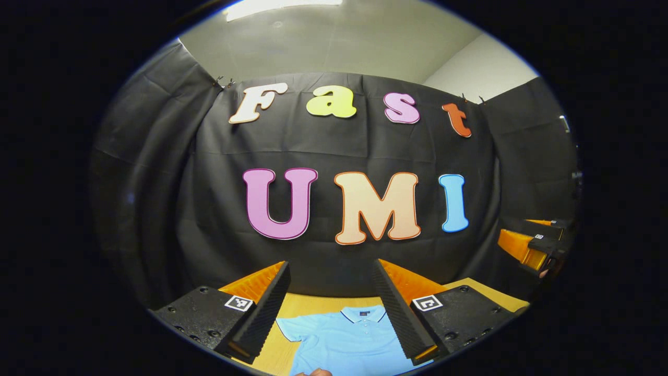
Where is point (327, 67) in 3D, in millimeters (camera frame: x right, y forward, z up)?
(-75, 1427, 1621)

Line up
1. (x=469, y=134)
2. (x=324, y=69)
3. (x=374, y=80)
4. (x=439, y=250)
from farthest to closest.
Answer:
(x=324, y=69) → (x=374, y=80) → (x=469, y=134) → (x=439, y=250)

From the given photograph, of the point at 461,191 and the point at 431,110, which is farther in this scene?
the point at 431,110

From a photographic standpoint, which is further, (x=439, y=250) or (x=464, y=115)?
(x=464, y=115)

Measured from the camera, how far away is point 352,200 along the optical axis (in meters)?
0.59

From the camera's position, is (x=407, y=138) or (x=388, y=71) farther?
(x=388, y=71)

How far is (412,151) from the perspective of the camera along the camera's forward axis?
0.65 meters

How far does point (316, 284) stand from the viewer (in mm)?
577

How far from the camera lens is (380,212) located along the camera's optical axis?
58.0 cm

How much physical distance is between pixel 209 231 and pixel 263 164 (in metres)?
0.43

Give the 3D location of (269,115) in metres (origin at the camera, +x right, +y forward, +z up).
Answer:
(-0.322, 0.711, 0.427)

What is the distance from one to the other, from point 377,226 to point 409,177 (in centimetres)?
25.0

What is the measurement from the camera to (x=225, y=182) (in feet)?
1.99

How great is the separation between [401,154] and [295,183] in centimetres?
44.9

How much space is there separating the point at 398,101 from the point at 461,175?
1.875 feet

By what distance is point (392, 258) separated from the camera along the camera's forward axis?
0.56 metres

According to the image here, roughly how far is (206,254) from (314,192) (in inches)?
24.15

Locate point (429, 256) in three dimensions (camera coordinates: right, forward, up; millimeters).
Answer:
(391, 555, -308)

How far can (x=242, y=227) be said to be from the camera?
0.59 m

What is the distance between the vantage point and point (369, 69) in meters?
1.48

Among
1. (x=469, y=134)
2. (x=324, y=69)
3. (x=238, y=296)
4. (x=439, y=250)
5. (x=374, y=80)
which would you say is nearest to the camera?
(x=238, y=296)

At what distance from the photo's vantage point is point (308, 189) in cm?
58.6

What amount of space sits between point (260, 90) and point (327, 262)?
1142 millimetres
